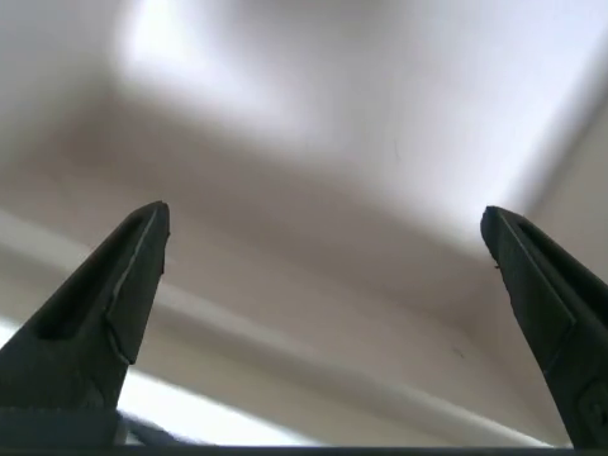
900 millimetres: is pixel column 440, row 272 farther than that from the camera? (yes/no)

no

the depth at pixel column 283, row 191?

Roughly 336 millimetres.

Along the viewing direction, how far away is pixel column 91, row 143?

The camera is 305 millimetres from pixel column 91, row 143.

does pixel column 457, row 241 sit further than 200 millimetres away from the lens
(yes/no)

yes

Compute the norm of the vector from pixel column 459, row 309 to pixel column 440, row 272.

Somewhere around 34 millimetres.

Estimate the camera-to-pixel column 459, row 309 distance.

Its depth is about 344 millimetres.

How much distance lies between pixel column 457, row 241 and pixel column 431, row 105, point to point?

115 millimetres

